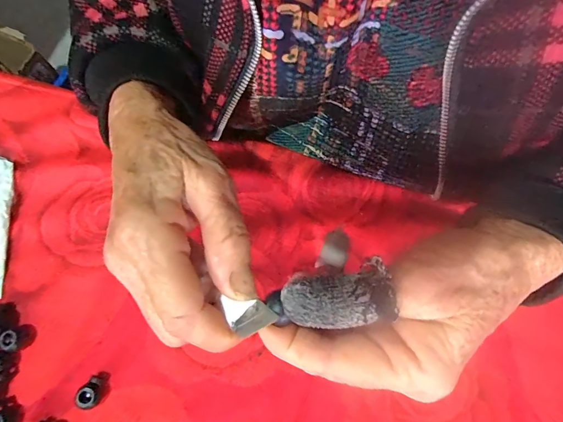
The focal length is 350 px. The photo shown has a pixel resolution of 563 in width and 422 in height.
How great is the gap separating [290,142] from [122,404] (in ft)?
0.72

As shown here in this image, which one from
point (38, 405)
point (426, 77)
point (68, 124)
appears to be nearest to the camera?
point (426, 77)

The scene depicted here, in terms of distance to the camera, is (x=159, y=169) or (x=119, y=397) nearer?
(x=159, y=169)

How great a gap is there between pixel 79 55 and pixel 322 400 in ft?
0.88

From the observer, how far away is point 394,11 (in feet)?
0.54

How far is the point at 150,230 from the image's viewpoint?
0.465 feet

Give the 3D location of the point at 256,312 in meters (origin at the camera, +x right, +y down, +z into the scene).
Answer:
(-0.011, 0.045, 0.155)

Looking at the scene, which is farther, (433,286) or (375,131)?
(375,131)

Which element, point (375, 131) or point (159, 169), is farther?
point (375, 131)

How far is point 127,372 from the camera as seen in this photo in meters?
0.24

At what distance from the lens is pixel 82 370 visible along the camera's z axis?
0.769ft

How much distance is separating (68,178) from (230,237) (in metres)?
0.18

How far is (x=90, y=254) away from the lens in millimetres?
255

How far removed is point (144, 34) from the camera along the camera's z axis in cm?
21.4

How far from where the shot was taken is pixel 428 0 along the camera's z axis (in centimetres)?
15.1

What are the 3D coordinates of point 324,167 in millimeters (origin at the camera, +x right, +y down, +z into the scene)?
(34, -34, 278)

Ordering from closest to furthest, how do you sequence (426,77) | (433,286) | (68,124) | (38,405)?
(433,286) < (426,77) < (38,405) < (68,124)

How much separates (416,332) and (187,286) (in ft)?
0.32

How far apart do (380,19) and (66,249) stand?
0.25 meters

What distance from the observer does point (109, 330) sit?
0.806 feet

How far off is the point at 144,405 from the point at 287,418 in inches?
3.71

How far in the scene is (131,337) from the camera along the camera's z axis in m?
0.24

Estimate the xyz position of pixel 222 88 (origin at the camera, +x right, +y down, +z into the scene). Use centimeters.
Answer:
(-3.7, -7.7, 22.2)
